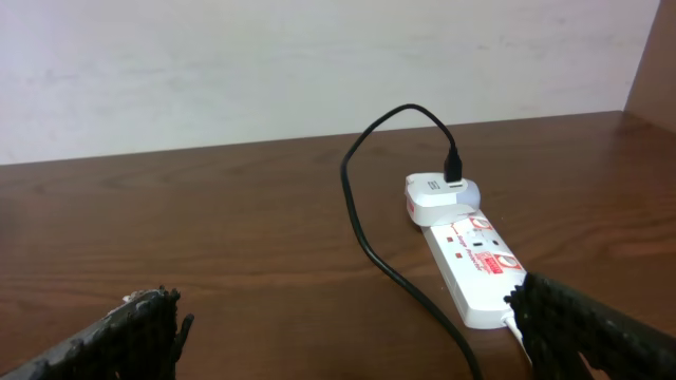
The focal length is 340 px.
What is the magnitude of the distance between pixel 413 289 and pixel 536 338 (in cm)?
22.8

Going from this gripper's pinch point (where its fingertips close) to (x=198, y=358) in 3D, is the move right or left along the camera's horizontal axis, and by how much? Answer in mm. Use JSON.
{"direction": "left", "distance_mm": 106}

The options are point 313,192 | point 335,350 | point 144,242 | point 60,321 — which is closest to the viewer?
point 335,350

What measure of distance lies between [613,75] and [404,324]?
60.4cm

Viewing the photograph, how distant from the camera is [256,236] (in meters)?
0.39

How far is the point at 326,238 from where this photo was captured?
1.226 ft

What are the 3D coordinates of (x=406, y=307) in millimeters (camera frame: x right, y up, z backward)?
(60, -101, -288)

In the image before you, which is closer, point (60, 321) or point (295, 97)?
point (60, 321)

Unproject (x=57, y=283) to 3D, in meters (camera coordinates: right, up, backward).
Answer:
(-0.282, -0.097, -0.345)

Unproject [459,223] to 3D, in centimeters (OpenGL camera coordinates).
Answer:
(12.2, -3.4, -33.4)

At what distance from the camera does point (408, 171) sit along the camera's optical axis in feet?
1.58

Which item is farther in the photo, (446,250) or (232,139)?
(232,139)

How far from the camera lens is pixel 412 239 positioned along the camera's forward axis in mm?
359

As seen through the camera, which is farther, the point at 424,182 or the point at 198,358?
the point at 424,182

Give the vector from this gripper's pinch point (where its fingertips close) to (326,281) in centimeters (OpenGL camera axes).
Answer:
(-0.7, -5.2, -22.6)

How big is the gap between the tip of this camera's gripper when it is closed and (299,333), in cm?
20.0

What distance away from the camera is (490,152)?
516 mm

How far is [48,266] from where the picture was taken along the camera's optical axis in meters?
0.37

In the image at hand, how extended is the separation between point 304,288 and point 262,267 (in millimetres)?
54

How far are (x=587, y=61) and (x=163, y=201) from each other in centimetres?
70.4

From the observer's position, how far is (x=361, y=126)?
0.61 meters

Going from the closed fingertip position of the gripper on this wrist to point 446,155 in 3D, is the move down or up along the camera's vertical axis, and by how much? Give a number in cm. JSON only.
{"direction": "up", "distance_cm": 8.4}

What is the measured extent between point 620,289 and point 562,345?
0.29m

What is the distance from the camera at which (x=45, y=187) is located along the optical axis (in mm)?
523

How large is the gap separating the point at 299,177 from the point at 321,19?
9.61 inches

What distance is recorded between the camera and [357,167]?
0.51m

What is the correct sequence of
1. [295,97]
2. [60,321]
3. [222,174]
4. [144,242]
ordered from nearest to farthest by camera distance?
[60,321] < [144,242] < [222,174] < [295,97]
